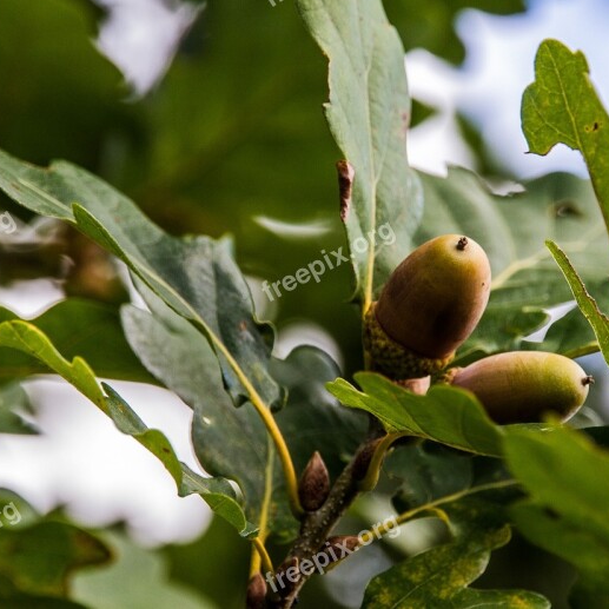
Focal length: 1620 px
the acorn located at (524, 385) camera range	26.4 centimeters
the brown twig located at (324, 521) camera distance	27.5 centimeters
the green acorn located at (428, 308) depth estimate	27.1 centimeters
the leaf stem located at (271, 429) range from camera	28.5 centimeters
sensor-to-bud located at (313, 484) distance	27.9 centimeters
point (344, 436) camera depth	30.7 centimeters
